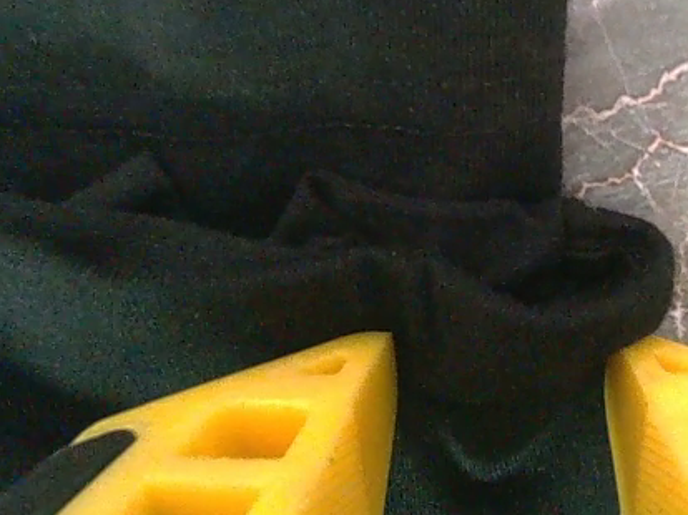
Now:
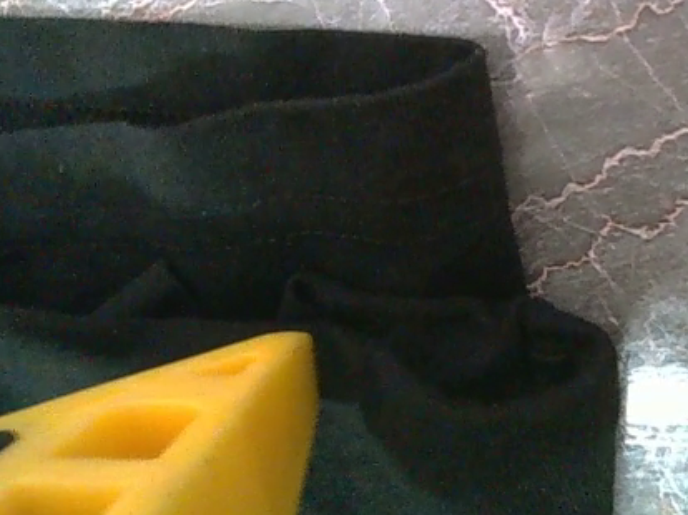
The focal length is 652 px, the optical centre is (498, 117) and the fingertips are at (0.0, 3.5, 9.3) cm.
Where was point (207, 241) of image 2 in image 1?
[212, 130]
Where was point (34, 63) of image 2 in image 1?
out of view
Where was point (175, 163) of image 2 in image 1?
[191, 33]
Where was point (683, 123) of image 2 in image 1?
out of view
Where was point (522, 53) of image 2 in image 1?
out of view
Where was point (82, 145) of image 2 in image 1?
[68, 9]
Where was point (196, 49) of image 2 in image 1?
out of view
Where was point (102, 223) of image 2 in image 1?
[79, 104]
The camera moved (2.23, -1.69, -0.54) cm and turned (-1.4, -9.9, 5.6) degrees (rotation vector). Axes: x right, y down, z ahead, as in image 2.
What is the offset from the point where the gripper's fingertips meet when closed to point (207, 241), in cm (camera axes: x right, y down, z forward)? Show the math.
Match in image 1: (212, 130)
Lens distortion: small
With the camera's turn undone = (212, 130) rotated by (1.4, 9.9, -5.6) degrees = (340, 135)
Disparity in x = 340 − 207 = 133 px
Pixels from centre = 340 − 498 = -158 px
Depth = (focal length × move right − pixels from centre × move ahead) ÷ disparity = (652 × 2.23 − (-158) × (-0.54)) ÷ 133 = (1453.96 − 85.32) ÷ 133 = 1368.64 ÷ 133 = 10.3 cm
Right of the camera = (x − centre x) × depth ÷ focal length = (207 − 498) × 10.3 ÷ 652 = -4.6 cm
Down from the camera = (y − centre y) × depth ÷ focal length = (241 − 117) × 10.3 ÷ 652 = 2.0 cm
Offset = (right, down, depth) − fingertips = (-4.6, 2.0, 10.3) − (0.0, 3.5, 9.3) = (-4.6, -1.5, 1.0) cm
Between the fingers? maybe
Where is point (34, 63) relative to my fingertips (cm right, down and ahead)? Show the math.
Match in image 1: out of view, so can't triangulate
Depth ≈ 10.9 cm
Right of the camera = (x − centre x) × depth ÷ focal length = (34 − 498) × 10.9 ÷ 652 = -7.8 cm
Down from the camera = (y − centre y) × depth ÷ focal length = (63 − 117) × 10.9 ÷ 652 = -0.9 cm
Offset = (right, down, depth) − fingertips = (-7.8, -0.9, 10.9) − (0.0, 3.5, 9.3) = (-7.8, -4.4, 1.6) cm
Between the fingers? no
